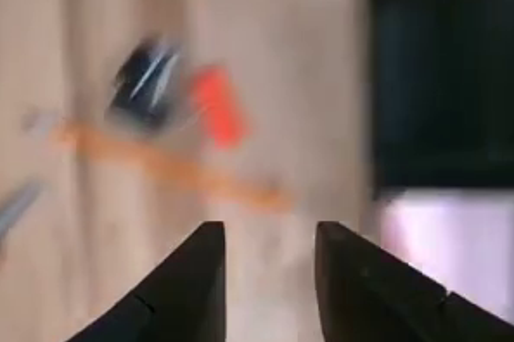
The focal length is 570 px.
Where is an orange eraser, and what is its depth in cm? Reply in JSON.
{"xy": [212, 90], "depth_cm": 34.2}
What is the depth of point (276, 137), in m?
0.341
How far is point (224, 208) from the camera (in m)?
0.346
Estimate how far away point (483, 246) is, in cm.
30.6
